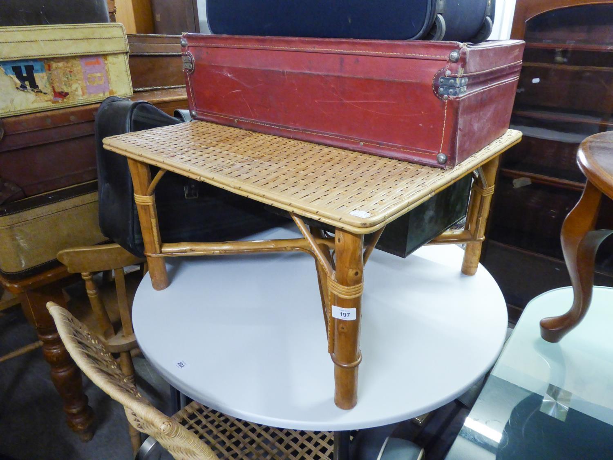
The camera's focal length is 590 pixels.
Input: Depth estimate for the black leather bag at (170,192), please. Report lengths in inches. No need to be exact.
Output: 58 in.
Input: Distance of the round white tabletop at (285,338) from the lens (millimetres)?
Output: 1303 mm.
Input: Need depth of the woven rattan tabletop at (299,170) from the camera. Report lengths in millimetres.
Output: 1149 mm.
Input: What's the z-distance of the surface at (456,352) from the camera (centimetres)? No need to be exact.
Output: 127 cm.
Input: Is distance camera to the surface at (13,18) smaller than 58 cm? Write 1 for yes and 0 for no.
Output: 0
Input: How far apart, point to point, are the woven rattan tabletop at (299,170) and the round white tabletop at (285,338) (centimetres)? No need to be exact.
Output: 39 cm.
